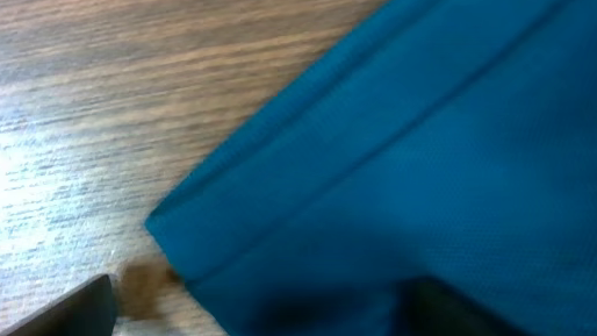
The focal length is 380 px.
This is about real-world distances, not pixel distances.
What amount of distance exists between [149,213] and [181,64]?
40 millimetres

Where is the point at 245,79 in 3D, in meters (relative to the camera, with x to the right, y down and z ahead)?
(-0.014, -0.023, 0.097)

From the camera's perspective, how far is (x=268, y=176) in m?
0.093

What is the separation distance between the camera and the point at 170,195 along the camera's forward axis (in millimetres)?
97

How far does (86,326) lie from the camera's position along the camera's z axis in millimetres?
75

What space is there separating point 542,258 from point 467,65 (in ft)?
0.166

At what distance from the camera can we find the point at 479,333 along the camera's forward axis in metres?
0.070

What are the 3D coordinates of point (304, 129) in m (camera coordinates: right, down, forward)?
(0.001, -0.009, 0.092)

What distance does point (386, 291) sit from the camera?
95mm

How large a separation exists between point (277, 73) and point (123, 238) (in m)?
0.060

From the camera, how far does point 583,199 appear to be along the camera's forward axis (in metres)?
0.096

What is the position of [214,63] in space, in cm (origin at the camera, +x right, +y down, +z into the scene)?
(-2.2, -2.7, 9.6)

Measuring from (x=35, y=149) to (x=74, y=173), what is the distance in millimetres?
12

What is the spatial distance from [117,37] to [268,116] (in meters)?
0.045

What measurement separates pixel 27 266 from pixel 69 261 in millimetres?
12

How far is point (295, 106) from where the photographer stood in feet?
0.304

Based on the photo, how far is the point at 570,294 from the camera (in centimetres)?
9.6

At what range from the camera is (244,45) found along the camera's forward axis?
0.097 meters
